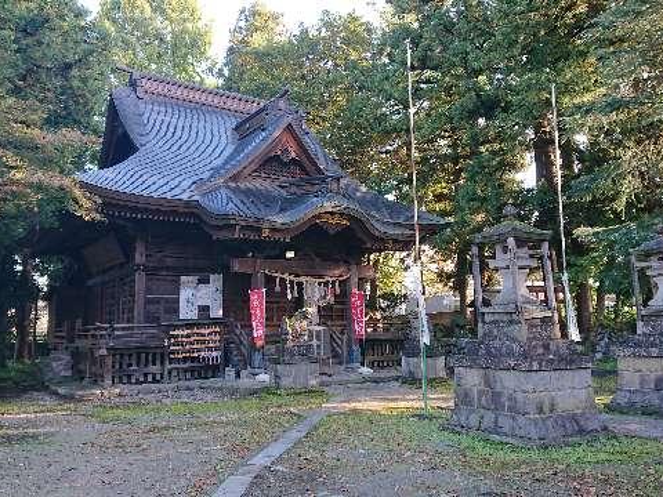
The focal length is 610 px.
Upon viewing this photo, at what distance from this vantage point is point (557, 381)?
8.18m

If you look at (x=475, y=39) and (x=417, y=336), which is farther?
(x=475, y=39)

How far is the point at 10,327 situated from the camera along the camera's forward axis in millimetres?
29281

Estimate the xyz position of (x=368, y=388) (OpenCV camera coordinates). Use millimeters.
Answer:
(892, 3440, 15006)

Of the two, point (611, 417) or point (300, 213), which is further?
point (300, 213)

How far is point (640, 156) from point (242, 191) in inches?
419

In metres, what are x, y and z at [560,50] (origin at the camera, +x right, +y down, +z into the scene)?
(7.08, -6.16, 19.25)

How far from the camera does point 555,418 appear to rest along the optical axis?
810 centimetres

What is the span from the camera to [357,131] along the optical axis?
2602cm

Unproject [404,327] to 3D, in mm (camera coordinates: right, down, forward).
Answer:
(2364, 2598, 20059)

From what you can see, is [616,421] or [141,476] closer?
[141,476]

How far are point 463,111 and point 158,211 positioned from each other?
11430 millimetres

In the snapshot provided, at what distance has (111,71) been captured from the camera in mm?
23707

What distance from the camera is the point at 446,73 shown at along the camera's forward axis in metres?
22.7

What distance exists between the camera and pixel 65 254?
23261mm

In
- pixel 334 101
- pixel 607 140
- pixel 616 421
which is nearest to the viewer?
pixel 616 421

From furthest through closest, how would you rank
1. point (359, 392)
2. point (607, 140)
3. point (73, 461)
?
point (607, 140), point (359, 392), point (73, 461)

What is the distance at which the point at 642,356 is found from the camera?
1071 cm

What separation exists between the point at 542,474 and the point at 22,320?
25.8 metres

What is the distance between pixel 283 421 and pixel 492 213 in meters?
13.0

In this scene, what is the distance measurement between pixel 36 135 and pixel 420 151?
14793mm

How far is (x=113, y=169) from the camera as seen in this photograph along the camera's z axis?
17.8m

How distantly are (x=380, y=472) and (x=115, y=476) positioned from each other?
2.97 meters
